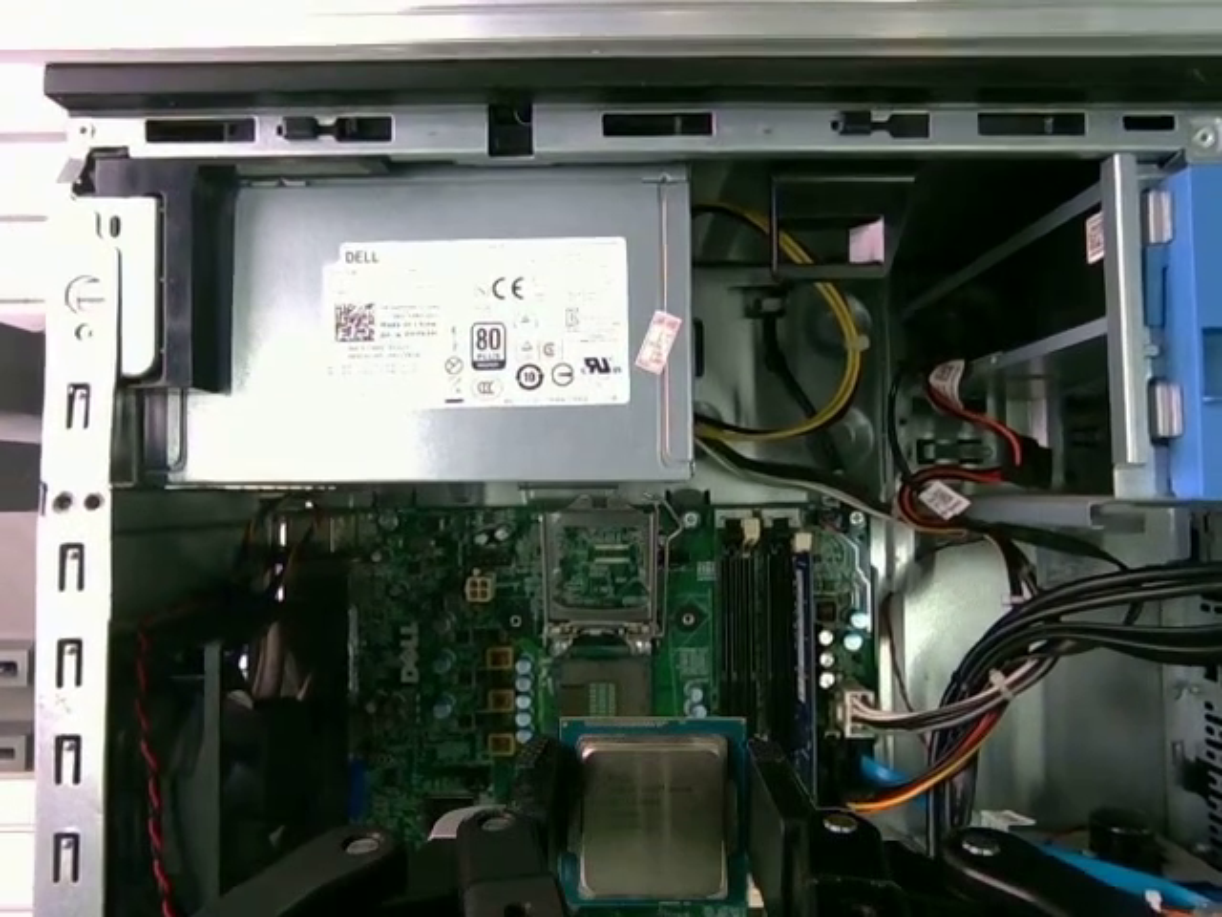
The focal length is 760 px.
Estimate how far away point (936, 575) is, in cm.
34.1
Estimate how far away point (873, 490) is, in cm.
33.9
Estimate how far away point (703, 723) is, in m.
0.155
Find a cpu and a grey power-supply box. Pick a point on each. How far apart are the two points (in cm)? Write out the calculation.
Cpu: at (650, 812), depth: about 14.6 cm
Grey power-supply box: at (422, 325), depth: about 19.1 cm
Difference across the image: about 11.7 cm
Depth difference = 19.1 - 14.6 = 4.5 cm
Total distance = sqrt(difference across the image^2 + depth difference^2) = sqrt(11.7^2 + 4.5^2) = 12.5 cm
